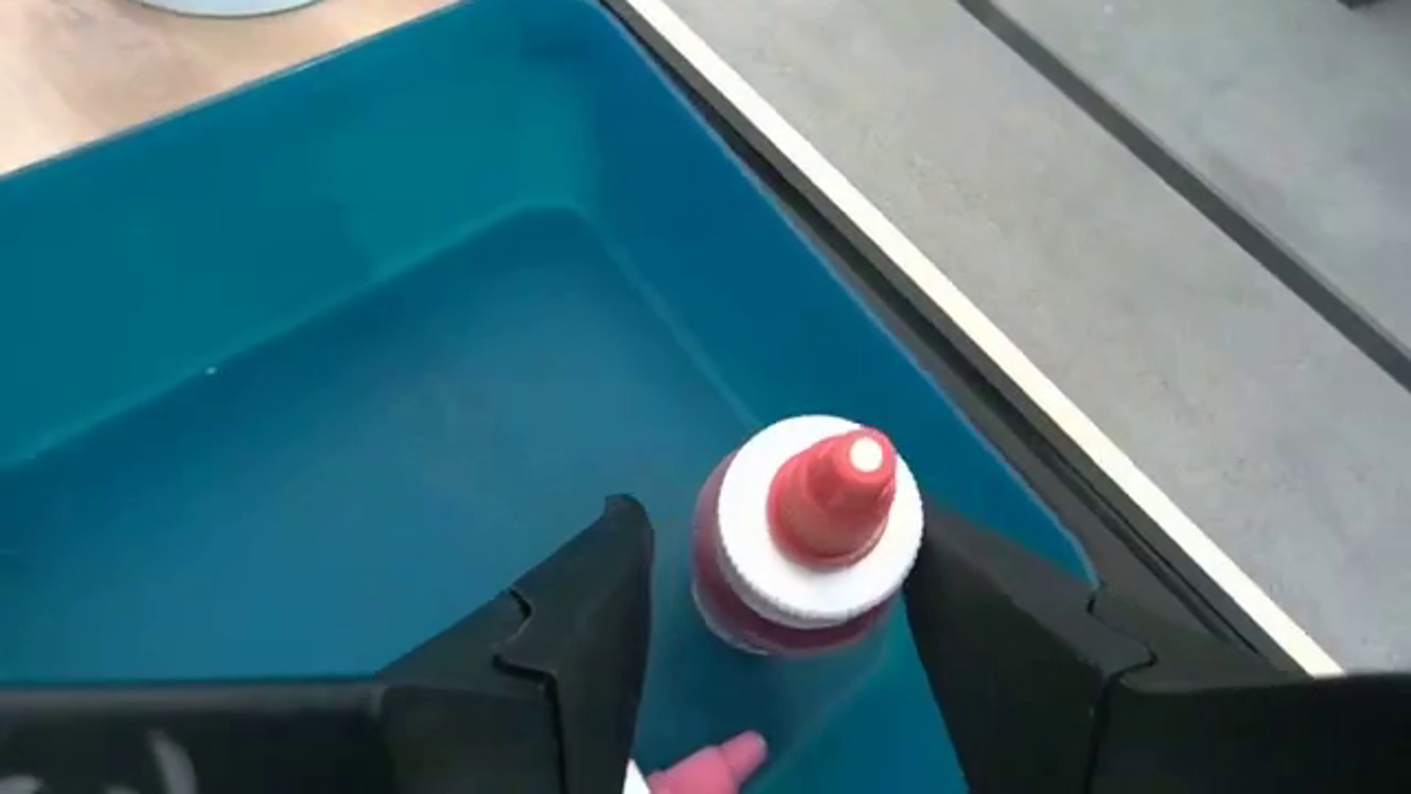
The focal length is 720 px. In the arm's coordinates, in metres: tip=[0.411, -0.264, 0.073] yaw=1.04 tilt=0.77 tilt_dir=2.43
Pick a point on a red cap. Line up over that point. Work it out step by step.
Red cap: pixel (834, 484)
Spot straight below the gripper: (777, 522)
Gap right in the picture ≈ -0.001 m
Gap up in the picture ≈ -0.002 m
Picture right, in the arm's axes = (cos(yaw), sin(yaw)) = (cos(1.04), sin(1.04)) = (0.506, 0.862)
Picture up, in the arm's axes = (-sin(yaw), cos(yaw)) = (-0.862, 0.506)
Move = gap right × picture right + gap up × picture up = -0.001 × (0.506, 0.862) + (-0.002) × (-0.862, 0.506) = (0.001, -0.002) m
Goal = tip + move = (0.411, -0.264) + (0.001, -0.002) = (0.412, -0.266) m
Length of the move = √(0.001² + (-0.002)²) = 0.002 m
Lined up before moving (within 0.02 m)? 0.002 < 0.02, so yes
